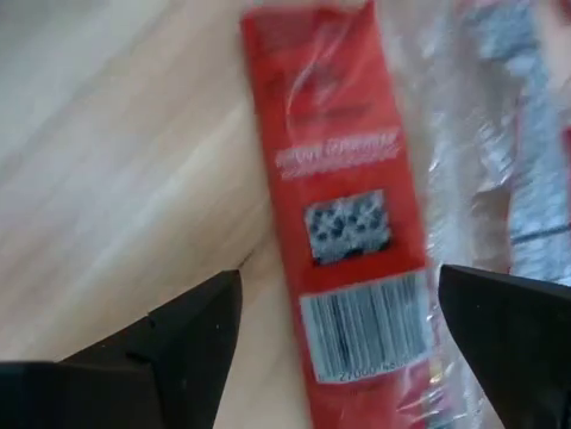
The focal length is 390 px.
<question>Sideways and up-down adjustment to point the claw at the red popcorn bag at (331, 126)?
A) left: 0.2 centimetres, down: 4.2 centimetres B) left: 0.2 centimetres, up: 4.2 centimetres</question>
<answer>B)</answer>
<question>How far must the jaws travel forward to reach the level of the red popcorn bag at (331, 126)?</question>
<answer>1.5 centimetres</answer>
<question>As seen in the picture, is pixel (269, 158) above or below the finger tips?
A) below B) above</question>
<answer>B)</answer>
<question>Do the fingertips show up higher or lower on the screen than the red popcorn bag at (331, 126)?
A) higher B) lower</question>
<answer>B)</answer>
